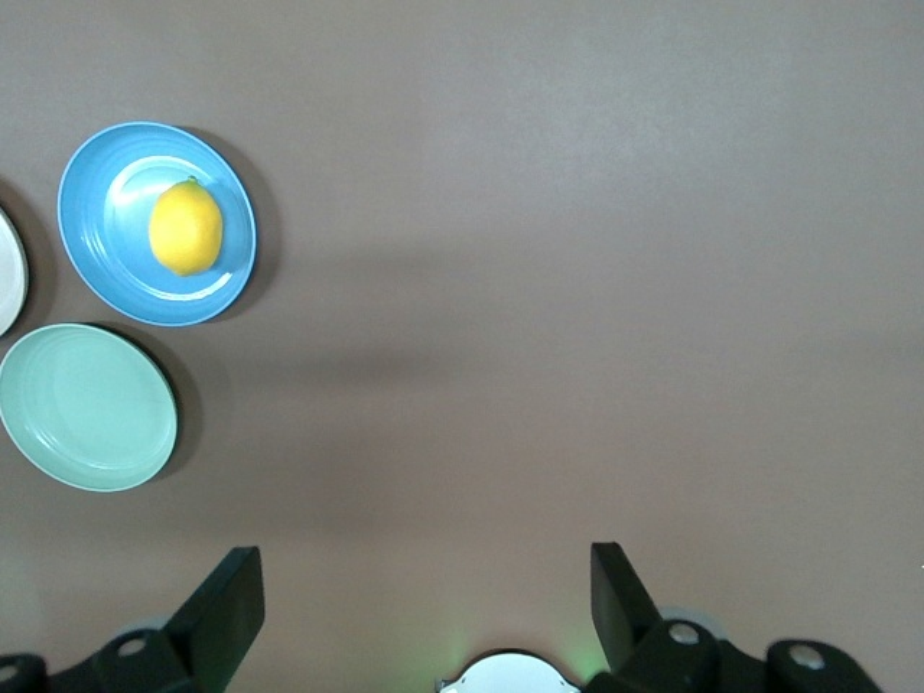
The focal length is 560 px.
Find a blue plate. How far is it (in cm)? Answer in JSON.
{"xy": [109, 273], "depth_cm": 57.1}
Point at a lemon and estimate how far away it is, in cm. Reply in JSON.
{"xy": [186, 227], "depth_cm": 50.7}
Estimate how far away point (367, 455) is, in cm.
63.0
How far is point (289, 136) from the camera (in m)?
0.538
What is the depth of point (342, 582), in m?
0.680
